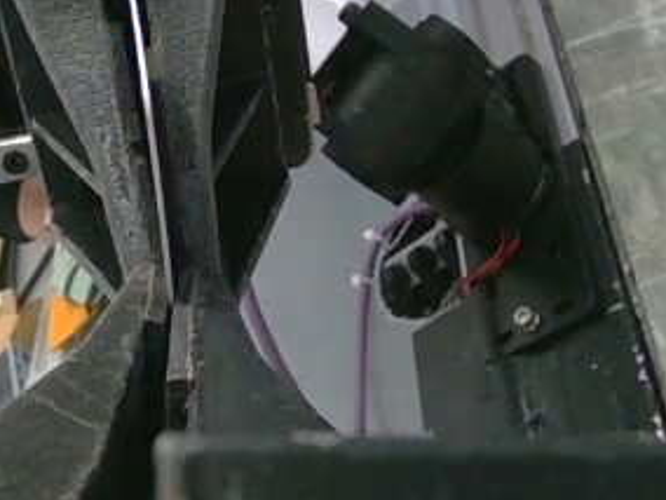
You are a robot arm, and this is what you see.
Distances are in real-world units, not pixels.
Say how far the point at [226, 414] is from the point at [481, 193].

46.7 cm

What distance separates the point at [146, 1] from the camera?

17.1 cm

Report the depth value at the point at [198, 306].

12.2 cm

